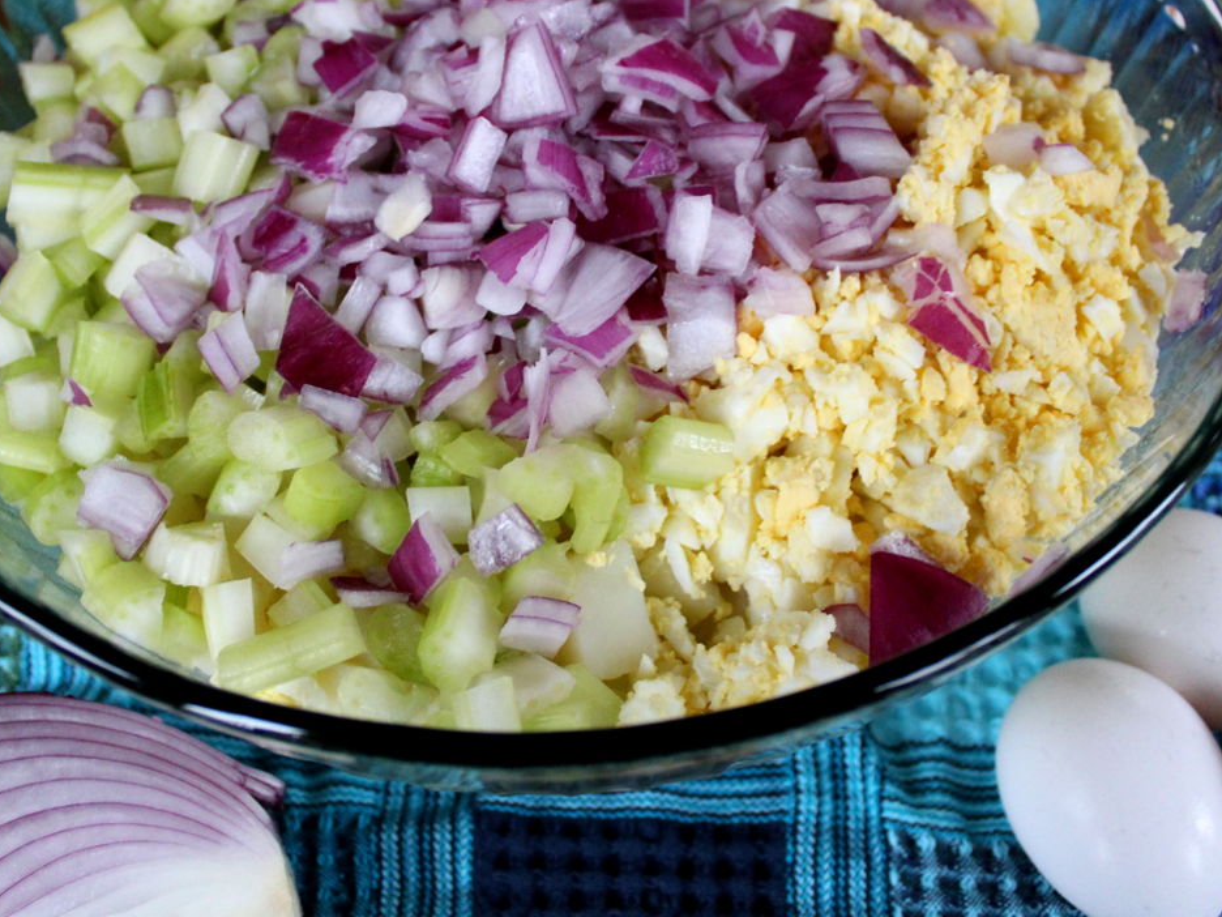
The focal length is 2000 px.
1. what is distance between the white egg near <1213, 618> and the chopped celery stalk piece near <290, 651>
About 7.9 in apart.
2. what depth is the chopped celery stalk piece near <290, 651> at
Its depth is about 15.0 in.
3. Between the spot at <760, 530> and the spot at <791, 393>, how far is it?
About 1.1 in apart.
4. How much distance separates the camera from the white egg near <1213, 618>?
I'd say 17.2 in.
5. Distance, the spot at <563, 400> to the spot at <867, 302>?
Somewhere around 2.6 in.
